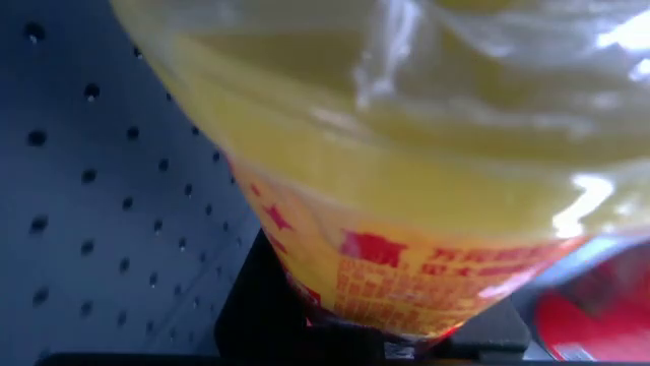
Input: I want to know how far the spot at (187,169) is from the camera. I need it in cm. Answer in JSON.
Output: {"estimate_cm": 17.7}
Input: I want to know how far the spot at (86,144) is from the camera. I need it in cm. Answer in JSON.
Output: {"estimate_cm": 13.0}
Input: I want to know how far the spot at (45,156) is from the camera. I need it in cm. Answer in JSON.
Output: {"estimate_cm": 11.9}
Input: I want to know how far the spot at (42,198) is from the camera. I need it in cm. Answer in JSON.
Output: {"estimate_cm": 12.3}
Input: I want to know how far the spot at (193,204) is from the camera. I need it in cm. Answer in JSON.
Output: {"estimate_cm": 19.1}
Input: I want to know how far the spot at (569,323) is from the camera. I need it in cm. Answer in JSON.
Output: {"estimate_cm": 22.8}
